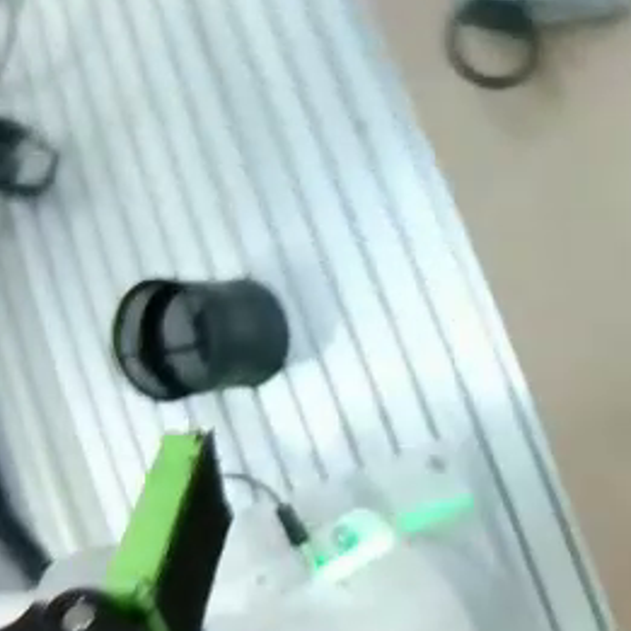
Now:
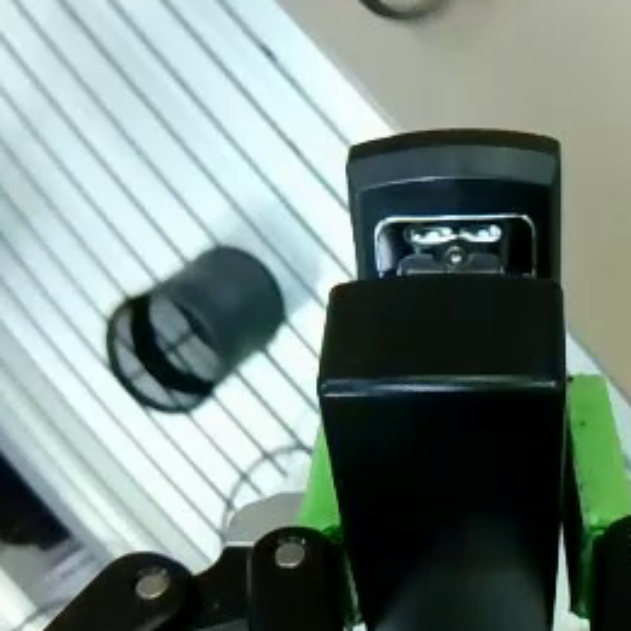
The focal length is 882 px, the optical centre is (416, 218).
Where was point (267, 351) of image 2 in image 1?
[255, 389]
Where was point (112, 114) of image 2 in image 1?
[201, 131]
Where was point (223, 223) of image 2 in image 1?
[261, 260]
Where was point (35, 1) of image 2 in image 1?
[173, 10]
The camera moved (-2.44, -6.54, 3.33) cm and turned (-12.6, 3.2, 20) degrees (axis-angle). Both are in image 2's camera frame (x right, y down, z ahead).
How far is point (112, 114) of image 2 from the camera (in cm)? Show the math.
In image 1: (201, 131)
Lens distortion: too large to triangulate
Depth ≈ 58.8 cm
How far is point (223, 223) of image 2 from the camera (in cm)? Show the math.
In image 1: (261, 260)
Lens distortion: small
Corrected for the turn = (261, 260) rotated by (12.6, -3.2, -20) degrees = (200, 128)
Disparity in y = 128 - 223 = -95 px
Pixels from centre = 128 - 218 = -90 px
Depth = (focal length × move down - pixels from centre × move ahead) / disparity = (882 × (-6.54) - (-90) × 3.33) / (-95) = (-5768.28 - (-299.7)) / (-95) = -5468.58 / (-95) = 57.6 cm
